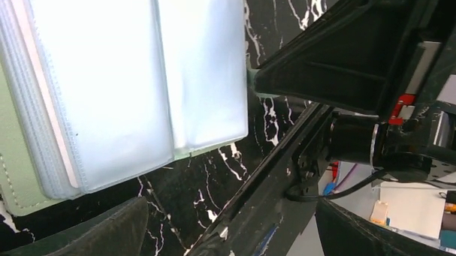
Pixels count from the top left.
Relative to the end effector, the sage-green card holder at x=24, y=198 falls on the left.
